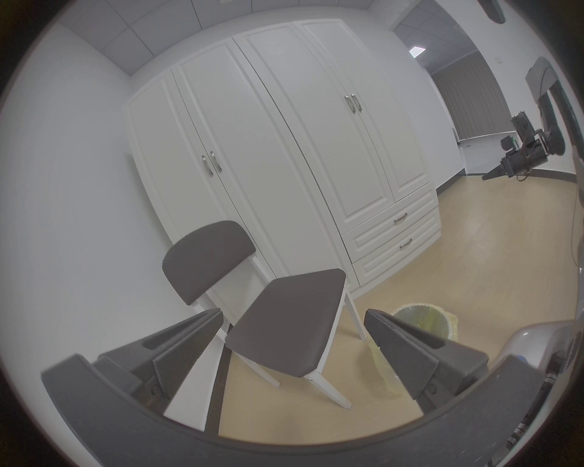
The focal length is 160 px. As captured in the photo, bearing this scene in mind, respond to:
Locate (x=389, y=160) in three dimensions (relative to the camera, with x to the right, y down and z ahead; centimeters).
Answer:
(55.3, -41.7, 76.1)

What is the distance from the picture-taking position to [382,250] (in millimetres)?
867

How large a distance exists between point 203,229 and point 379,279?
1.02 metres

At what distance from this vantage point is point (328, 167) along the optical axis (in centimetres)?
73.0

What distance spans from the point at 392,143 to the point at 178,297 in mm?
1571

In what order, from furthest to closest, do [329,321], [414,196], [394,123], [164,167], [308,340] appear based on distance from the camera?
[414,196] → [394,123] → [164,167] → [329,321] → [308,340]

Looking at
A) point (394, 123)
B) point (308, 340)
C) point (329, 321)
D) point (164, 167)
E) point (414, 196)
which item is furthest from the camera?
point (414, 196)

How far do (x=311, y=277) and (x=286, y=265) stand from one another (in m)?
0.23

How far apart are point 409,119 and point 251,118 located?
0.96m

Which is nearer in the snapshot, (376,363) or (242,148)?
(376,363)

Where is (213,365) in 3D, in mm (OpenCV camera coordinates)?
(-472, 788, 712)

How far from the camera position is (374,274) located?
895 millimetres

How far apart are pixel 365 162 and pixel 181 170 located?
3.062 feet

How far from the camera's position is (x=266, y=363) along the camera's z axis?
32.9cm

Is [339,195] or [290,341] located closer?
[290,341]

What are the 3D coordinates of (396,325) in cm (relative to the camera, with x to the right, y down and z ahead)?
(5.0, 4.4, 6.0)

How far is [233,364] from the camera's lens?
81.3 cm

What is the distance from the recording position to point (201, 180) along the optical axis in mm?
662

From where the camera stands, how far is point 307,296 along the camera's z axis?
501 millimetres

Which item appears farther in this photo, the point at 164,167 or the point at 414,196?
the point at 414,196

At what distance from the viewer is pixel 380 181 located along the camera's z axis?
30.65 inches

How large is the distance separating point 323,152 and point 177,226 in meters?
0.81

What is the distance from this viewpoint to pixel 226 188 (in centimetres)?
68.9
